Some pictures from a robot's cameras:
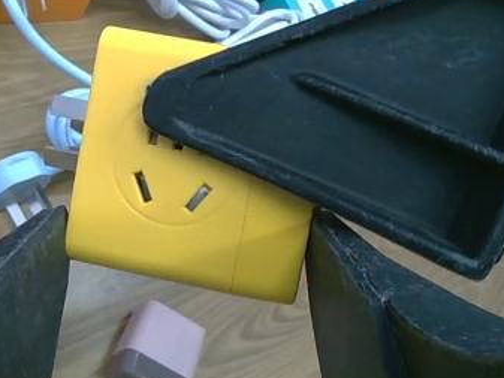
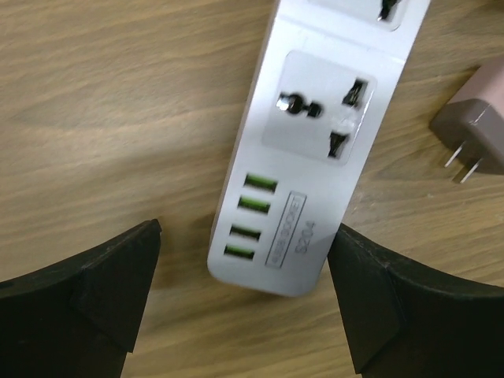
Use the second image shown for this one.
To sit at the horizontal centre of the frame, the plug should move left.
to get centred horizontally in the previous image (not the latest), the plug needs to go right.
